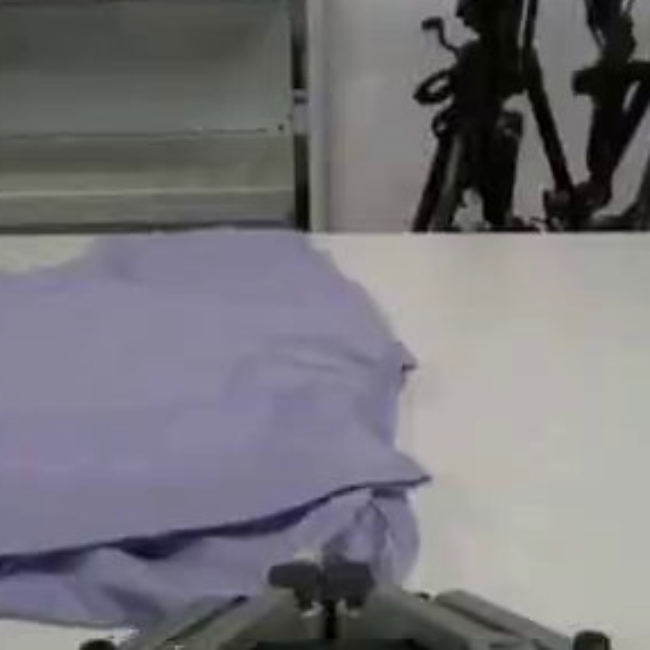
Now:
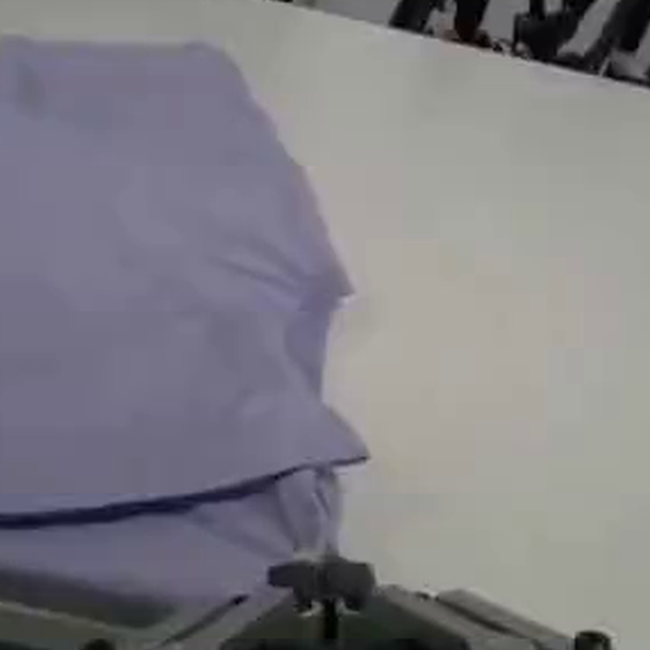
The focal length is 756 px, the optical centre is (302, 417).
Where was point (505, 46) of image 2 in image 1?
[540, 224]
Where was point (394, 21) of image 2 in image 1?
[417, 223]
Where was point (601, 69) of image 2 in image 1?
[648, 224]
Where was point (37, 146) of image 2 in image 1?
[2, 467]
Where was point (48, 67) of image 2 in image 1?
[28, 359]
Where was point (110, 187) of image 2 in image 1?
[96, 508]
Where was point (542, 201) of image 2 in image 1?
out of view
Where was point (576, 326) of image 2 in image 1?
out of view
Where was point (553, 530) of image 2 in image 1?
out of view
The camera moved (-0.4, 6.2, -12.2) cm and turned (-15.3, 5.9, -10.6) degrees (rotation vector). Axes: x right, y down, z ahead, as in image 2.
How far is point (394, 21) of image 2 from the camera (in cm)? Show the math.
Same point in image 1: (417, 223)
Lens distortion: small
Without the rotation = (417, 223) rotated by (15.3, -5.9, 10.6) degrees = (403, 12)
Disparity in x = 403 - 394 = 9 px, too small to triangulate
Depth by eye ≈ 128.0 cm
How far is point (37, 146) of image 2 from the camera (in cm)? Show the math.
Same point in image 1: (2, 467)
Lens distortion: small
Without the rotation = (2, 467) rotated by (15.3, -5.9, 10.6) degrees = (-88, 192)
Disparity in x = -88 - 37 = -125 px
Pixels from centre = -88 - 302 = -390 px
Depth = (focal length · move right - pixels from centre · move ahead) / disparity = (756 · (-0.4) - (-390) · (-12.2)) / (-125) = (-302.4 - 4758) / (-125) = -5060.4 / (-125) = 40.5 cm
